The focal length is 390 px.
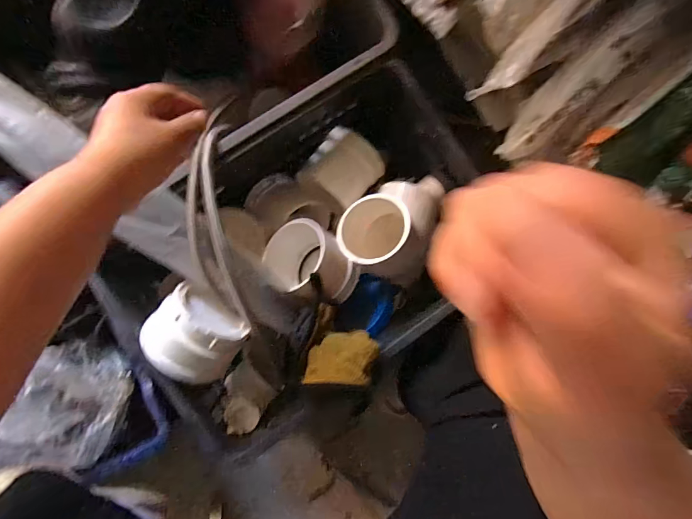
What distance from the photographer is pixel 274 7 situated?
555 mm

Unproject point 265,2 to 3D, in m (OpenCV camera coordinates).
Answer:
(-0.115, -0.367, 0.550)

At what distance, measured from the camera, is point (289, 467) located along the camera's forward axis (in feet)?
2.393

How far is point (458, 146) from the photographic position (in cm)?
54.5

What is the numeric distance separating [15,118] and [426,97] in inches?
19.94

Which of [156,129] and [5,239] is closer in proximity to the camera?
[5,239]

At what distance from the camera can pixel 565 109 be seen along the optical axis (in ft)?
1.088

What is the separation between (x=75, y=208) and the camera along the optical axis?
247 millimetres

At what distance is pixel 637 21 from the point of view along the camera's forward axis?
0.337m

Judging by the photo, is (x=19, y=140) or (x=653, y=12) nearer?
(x=653, y=12)

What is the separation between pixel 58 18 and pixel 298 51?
0.982 ft

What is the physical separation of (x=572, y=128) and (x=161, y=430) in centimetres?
63.1

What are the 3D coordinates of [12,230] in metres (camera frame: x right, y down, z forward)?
(-0.186, -0.016, 0.215)

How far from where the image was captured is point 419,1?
393 millimetres

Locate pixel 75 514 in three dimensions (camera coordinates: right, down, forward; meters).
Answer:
(-0.287, 0.271, 0.410)

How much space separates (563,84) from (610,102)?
0.052 metres

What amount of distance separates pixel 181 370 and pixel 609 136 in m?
0.492

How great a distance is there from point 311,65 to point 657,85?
44.2cm

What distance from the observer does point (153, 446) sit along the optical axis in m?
0.542

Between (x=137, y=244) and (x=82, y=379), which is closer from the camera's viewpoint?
(x=137, y=244)

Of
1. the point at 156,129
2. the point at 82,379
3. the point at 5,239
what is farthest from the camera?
the point at 82,379

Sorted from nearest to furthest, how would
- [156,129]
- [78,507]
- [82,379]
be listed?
[156,129] → [78,507] → [82,379]

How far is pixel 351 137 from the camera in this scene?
57.5 cm
